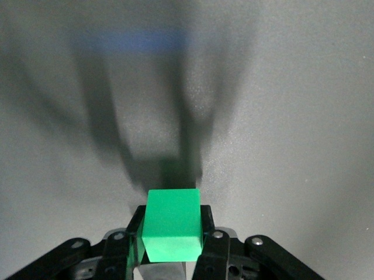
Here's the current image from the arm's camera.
### Nearer to camera: the spot at pixel (247, 225), or the green cube at (173, 225)?
green cube at (173, 225)

### Camera distance of the spot at pixel (28, 134), in meters? Just the number.
0.134

### Can you see whether the spot at pixel (335, 144) or the spot at pixel (357, 25) is farther from the camera?
spot at pixel (335, 144)

### From the green cube at (173, 225), how far is the spot at pixel (336, 39), in meters? Just the number.
0.132

